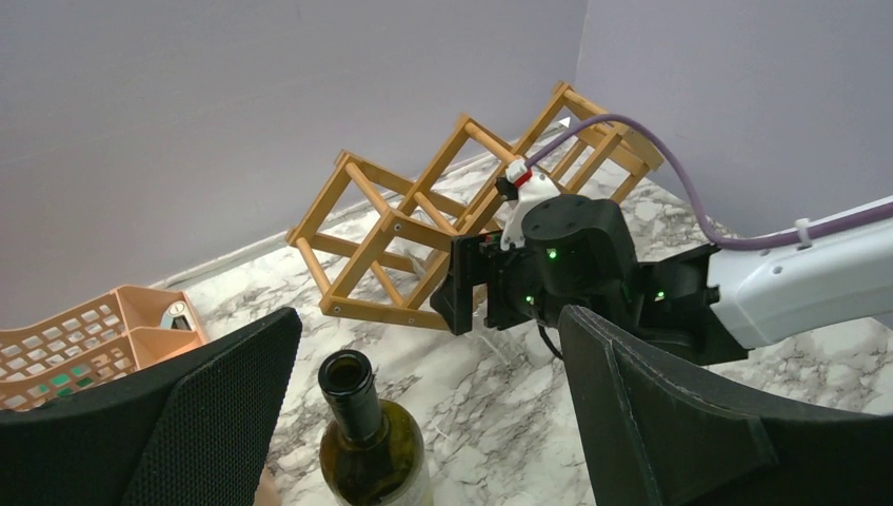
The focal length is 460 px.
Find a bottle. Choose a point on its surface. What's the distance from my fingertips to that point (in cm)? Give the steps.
Where the fingertips would meet: pixel (428, 316), depth: about 14.9 cm
Bottle: pixel (373, 464), depth: about 29.6 cm
Forward = object depth - fingertip depth = 29.6 - 14.9 = 14.7 cm
Right of the fingertips: about -4.3 cm
Down from the fingertips: about 11.5 cm
Straight-line distance = sqrt(forward^2 + right^2 + down^2) = sqrt(14.7^2 + (-4.3)^2 + 11.5^2) = 19.2 cm
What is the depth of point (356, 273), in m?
0.444
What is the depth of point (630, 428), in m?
0.097
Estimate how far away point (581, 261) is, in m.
0.322
